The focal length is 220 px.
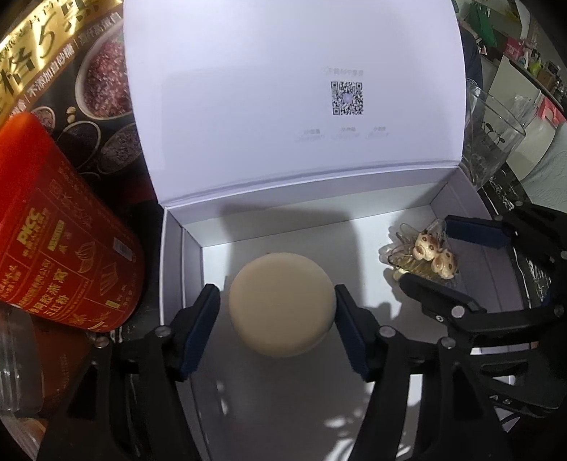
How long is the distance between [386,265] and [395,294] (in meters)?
0.022

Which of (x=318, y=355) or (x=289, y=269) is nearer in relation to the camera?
(x=289, y=269)

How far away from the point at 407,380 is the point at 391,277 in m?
0.105

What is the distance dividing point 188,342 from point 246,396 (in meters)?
0.073

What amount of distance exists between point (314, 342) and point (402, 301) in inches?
3.42

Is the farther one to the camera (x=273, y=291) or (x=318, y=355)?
(x=318, y=355)

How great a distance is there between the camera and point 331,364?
117 millimetres

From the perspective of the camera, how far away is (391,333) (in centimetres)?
6.9

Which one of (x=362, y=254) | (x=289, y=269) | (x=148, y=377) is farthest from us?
(x=362, y=254)

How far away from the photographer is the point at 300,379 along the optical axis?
11.2 centimetres

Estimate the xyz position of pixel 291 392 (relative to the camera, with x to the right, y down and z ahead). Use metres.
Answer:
(0.006, 0.098, 0.108)

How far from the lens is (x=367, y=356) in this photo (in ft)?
0.206

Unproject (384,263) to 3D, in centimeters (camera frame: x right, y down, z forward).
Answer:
(7.1, 2.3, 14.3)

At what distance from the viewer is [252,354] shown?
0.390 ft

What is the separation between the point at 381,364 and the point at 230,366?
0.095m

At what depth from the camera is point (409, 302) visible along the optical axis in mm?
133

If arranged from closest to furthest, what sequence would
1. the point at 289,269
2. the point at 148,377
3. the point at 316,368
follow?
the point at 148,377, the point at 289,269, the point at 316,368

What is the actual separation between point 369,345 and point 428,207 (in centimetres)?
15.7

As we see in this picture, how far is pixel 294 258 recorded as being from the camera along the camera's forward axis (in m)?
0.100

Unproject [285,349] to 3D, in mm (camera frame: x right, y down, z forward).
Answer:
(1, 48, 80)

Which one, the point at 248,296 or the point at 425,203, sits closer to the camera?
the point at 248,296

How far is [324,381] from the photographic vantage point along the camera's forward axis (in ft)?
0.367

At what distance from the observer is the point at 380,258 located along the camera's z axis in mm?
145
